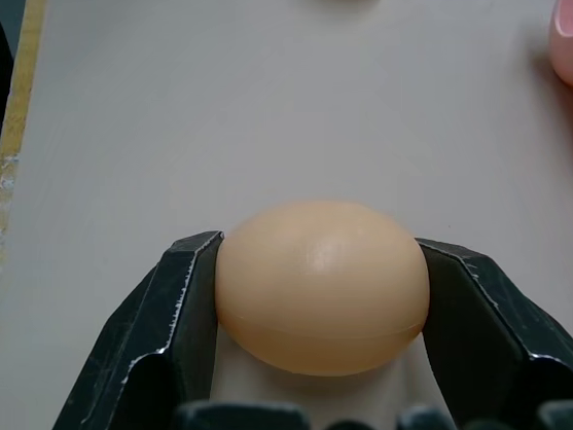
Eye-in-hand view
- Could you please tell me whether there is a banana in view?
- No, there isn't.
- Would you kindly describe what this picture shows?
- A smooth, pale peach-coloured egg sits between two dark gripper jaws above a light grey surface, with part of a pink object at the upper right edge.
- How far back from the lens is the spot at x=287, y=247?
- 0.080 m
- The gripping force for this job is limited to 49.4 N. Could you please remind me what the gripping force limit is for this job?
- It is 49.4 N.
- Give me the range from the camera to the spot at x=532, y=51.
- 0.155 m
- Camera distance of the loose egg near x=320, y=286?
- 0.075 m
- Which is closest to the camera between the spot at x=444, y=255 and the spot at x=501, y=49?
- The spot at x=444, y=255
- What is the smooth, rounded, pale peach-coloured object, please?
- It looks like an egg.
